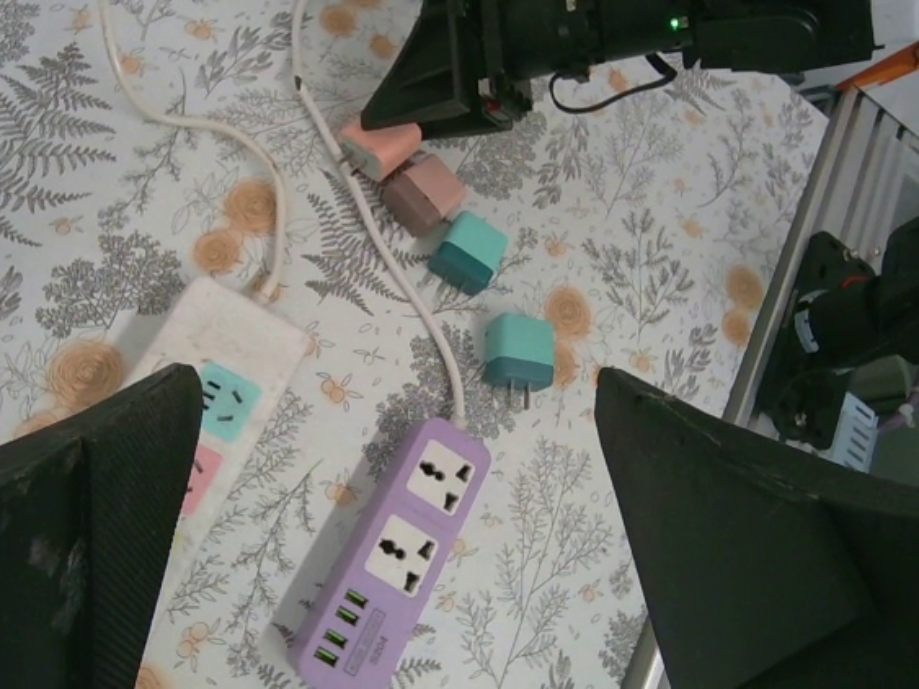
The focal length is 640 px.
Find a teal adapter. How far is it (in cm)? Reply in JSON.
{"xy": [467, 260], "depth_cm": 43.3}
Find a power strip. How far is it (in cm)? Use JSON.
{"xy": [355, 632], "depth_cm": 33.6}
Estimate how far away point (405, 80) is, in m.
0.407
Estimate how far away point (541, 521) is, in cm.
42.0
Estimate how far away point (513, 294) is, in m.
0.467
